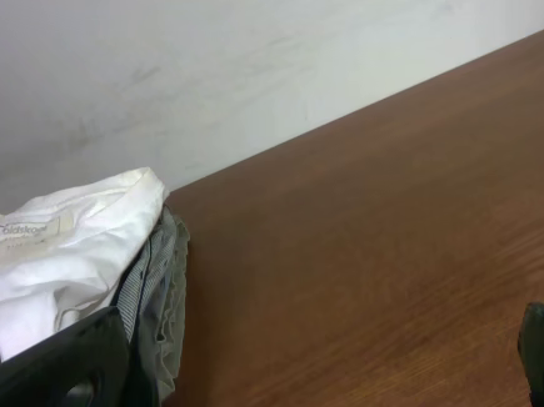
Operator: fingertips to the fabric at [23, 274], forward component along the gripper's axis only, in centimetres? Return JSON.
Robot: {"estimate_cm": 13.5}
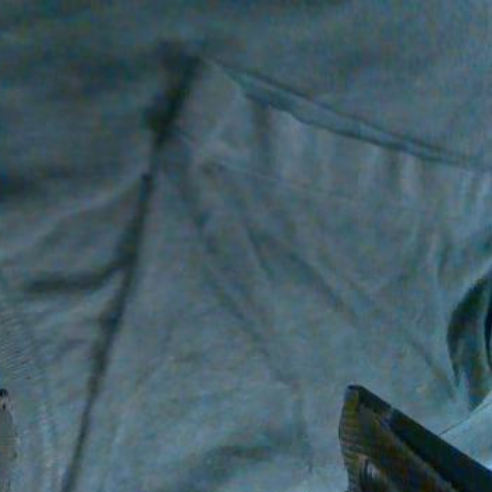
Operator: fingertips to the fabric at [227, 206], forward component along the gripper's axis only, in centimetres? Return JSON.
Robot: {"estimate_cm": 8.9}
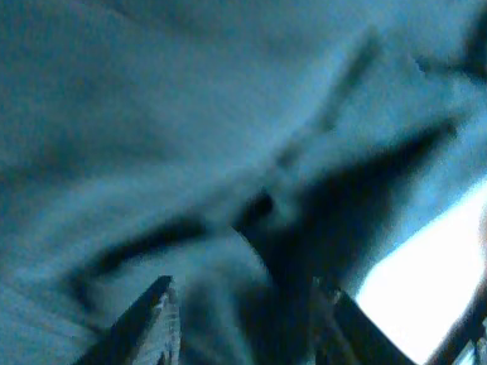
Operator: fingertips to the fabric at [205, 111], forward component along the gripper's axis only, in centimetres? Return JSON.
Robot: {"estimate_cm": 6.9}
